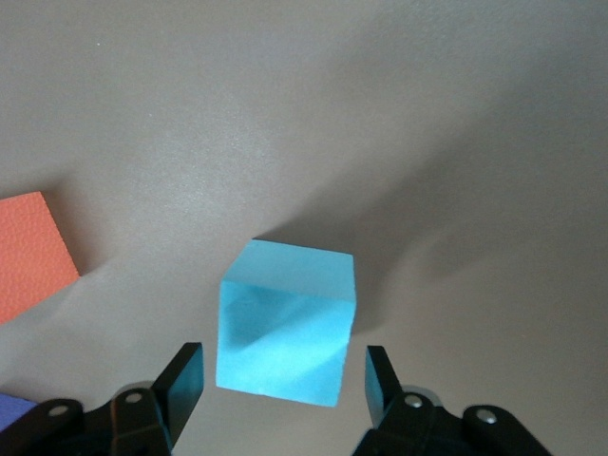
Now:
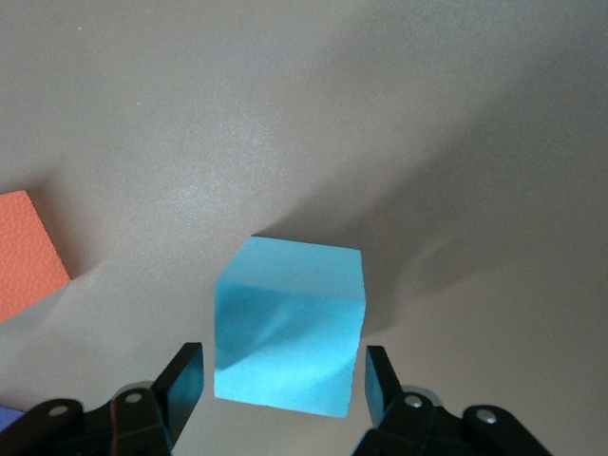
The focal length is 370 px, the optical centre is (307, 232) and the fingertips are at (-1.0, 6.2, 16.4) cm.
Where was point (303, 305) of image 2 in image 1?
[299, 304]
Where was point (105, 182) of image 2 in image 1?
[116, 186]
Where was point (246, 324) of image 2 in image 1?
[246, 321]
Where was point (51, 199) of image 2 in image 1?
[64, 201]
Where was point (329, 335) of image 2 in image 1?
[322, 332]
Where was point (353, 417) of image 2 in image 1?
[342, 407]
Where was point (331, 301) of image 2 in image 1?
[325, 301]
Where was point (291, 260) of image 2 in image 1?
[289, 263]
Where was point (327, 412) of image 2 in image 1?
[318, 402]
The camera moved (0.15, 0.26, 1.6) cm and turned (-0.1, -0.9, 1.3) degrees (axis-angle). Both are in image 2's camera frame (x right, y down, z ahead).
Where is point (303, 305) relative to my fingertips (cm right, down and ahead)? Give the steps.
Match in image 1: (299, 304)
Lens distortion: small
Without the rotation = (299, 304) rotated by (0.1, 0.9, -1.3) degrees = (306, 303)
Shift in x = 306 - 303 = 3 px, too small to triangulate
Depth by eye ≈ 14.7 cm
Right of the camera = (x - centre x) × depth / focal length = (303 - 307) × 14.7 / 370 = -0.2 cm
Down from the camera = (y - centre y) × depth / focal length = (305 - 232) × 14.7 / 370 = 2.9 cm
Offset = (right, down, depth) - fingertips = (-0.2, 2.9, 14.7) - (-1.0, 6.2, 16.4) = (0.8, -3.3, -1.7) cm
Between the fingers? no
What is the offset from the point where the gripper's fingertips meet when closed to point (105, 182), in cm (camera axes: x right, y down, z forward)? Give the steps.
Match in image 1: (116, 186)
Lens distortion: small
Without the rotation = (116, 186) rotated by (0.1, 0.9, -1.3) degrees = (122, 190)
Shift in x = 122 - 105 = 17 px
Pixels from centre = 122 - 307 = -185 px
Depth = (focal length × move right - pixels from centre × move ahead) / shift = (370 × 0.15 - (-185) × 1.6) / 17 = (55.5 - (-296)) / 17 = 351.5 / 17 = 20.7 cm
Right of the camera = (x - centre x) × depth / focal length = (105 - 307) × 20.7 / 370 = -11.3 cm
Down from the camera = (y - centre y) × depth / focal length = (182 - 232) × 20.7 / 370 = -2.8 cm
Offset = (right, down, depth) - fingertips = (-11.3, -2.8, 20.7) - (-1.0, 6.2, 16.4) = (-10.3, -9.0, 4.3) cm
Between the fingers? no
